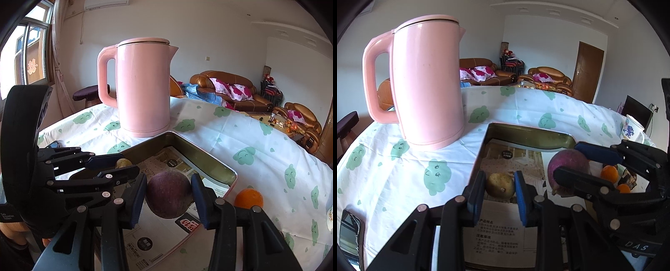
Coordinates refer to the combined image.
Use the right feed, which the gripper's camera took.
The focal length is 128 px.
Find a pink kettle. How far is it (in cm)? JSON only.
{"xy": [426, 83], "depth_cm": 14.9}
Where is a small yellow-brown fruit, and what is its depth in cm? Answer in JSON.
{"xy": [500, 186], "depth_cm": 10.5}
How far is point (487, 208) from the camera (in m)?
0.136
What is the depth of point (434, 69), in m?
0.143
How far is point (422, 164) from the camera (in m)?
0.179
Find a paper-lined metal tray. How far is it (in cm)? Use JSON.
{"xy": [530, 135], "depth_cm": 21.4}
